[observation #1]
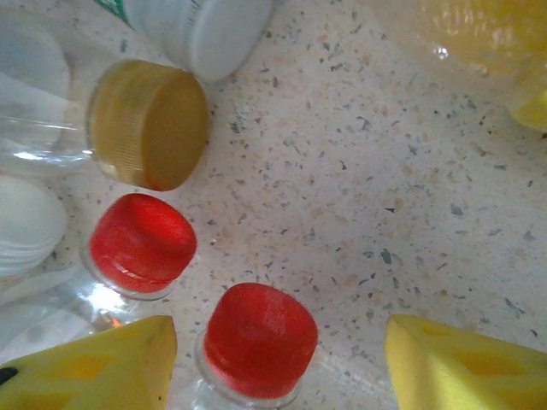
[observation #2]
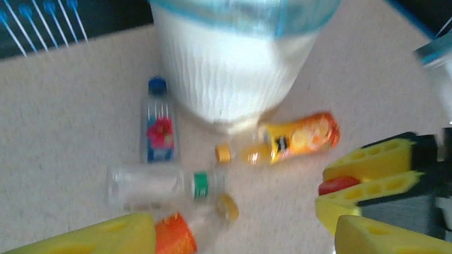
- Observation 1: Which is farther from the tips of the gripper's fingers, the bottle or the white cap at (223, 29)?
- The bottle
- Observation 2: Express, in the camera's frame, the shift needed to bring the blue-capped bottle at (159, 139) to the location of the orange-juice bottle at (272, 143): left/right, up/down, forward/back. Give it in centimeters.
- Right: 16.6 cm, down: 0.7 cm, forward: 1.7 cm
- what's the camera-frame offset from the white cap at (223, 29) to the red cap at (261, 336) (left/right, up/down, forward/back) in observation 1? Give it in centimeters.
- Right: 1.2 cm, down: 8.5 cm, back: 1.3 cm
